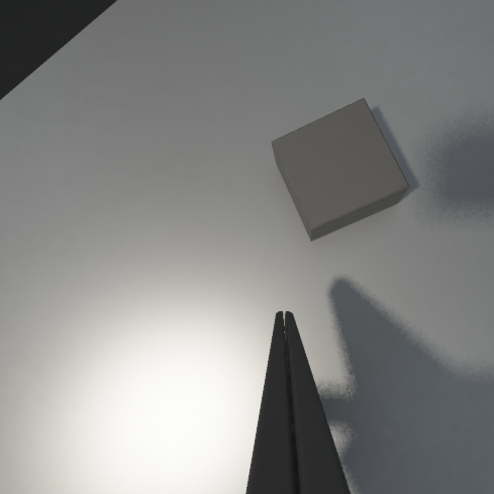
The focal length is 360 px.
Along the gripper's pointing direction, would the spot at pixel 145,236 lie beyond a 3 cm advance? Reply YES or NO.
YES
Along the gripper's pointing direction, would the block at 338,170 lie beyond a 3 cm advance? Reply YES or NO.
YES
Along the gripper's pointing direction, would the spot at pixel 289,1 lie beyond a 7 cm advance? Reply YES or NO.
YES
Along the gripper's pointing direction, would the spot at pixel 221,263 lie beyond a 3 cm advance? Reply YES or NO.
YES
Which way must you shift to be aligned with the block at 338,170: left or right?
Pretty sure it's right.
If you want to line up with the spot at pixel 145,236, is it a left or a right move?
Looks like left.
